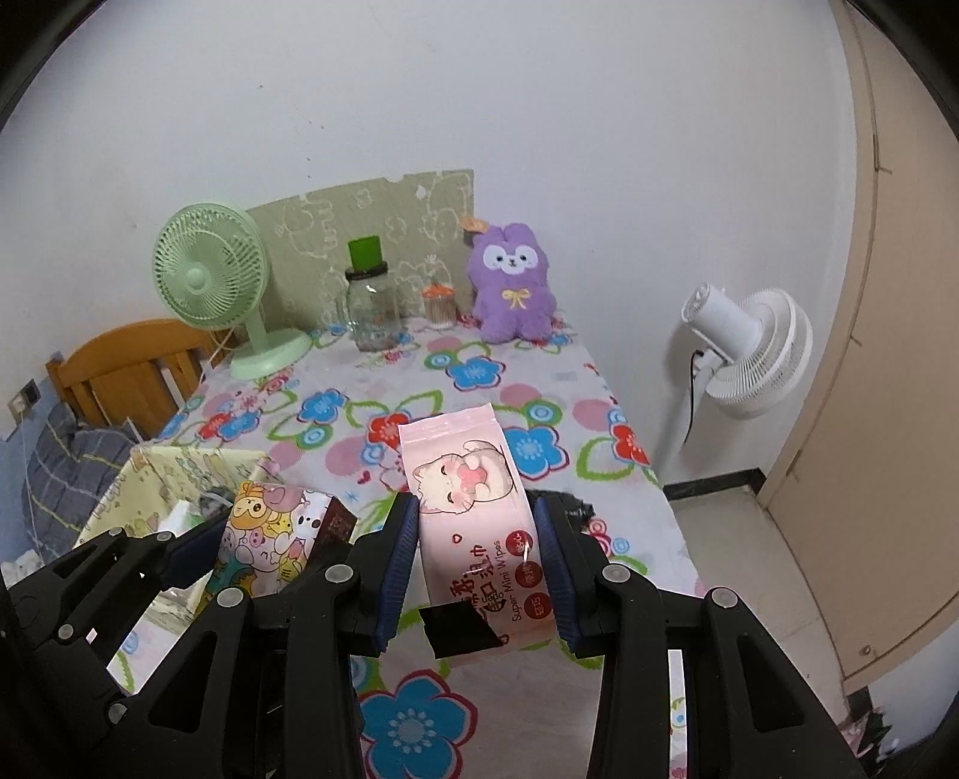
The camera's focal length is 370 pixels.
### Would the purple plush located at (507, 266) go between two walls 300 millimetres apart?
Yes.

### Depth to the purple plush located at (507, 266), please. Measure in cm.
About 56.4 centimetres.

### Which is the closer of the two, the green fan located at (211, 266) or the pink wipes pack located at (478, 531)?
The pink wipes pack.

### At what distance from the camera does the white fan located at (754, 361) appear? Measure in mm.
About 540 millimetres.

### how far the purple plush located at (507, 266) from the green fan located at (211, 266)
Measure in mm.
About 463 millimetres.

